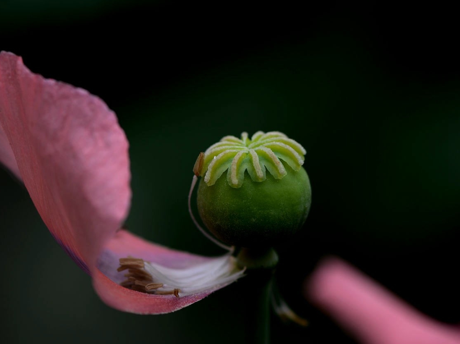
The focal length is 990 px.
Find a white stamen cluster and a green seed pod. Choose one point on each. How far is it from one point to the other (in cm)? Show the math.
White stamen cluster: at (179, 276), depth ≈ 18.1 cm
Green seed pod: at (254, 192), depth ≈ 15.4 cm
Gap in the image plane ≈ 1.9 cm
Depth gap = 18.1 - 15.4 = 2.7 cm
Distance = sqrt(gap in the image plane^2 + depth gap^2) = sqrt(1.9^2 + 2.7^2) = 3.3 cm
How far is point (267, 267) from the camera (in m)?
0.163
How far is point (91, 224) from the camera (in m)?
0.136
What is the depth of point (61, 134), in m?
0.139
